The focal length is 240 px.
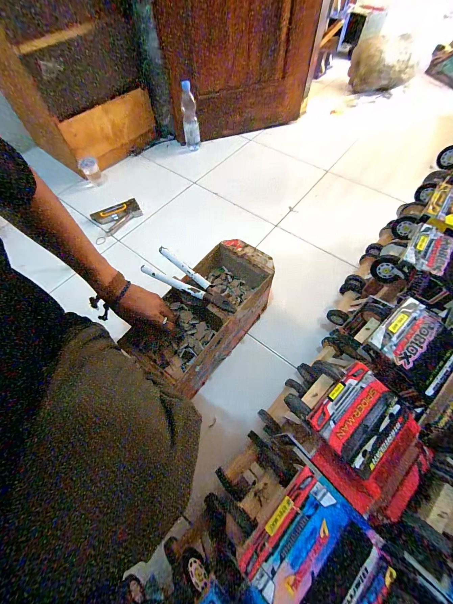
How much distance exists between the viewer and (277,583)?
0.211 meters

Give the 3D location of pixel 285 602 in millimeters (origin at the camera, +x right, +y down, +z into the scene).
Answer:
(50, 254, 204)

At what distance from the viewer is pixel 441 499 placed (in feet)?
0.898

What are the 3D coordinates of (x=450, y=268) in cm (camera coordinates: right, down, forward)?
(34.0, -5.1, 36.8)

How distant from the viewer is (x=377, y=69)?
1.194 m

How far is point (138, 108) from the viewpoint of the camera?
928 mm

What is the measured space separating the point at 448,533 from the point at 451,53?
2.125m

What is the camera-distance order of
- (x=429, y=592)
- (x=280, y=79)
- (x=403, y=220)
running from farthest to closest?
1. (x=280, y=79)
2. (x=403, y=220)
3. (x=429, y=592)

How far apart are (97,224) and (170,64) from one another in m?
0.625

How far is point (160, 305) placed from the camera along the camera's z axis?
468 millimetres

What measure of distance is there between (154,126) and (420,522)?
1395 mm

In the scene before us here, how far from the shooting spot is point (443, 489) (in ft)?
0.913

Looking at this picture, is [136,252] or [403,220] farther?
[136,252]

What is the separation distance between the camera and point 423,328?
32.2 cm

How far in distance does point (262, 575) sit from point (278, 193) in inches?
41.99

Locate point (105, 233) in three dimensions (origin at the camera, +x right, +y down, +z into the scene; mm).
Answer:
(-433, -245, 867)

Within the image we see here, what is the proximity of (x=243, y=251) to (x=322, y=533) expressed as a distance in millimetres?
507

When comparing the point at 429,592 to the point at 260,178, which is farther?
the point at 260,178

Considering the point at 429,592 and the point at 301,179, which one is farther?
the point at 301,179

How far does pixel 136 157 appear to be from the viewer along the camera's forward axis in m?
1.041

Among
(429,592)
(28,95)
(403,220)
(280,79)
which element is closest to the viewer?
(429,592)

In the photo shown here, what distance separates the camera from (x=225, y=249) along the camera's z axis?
609mm

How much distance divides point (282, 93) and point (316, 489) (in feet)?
4.370
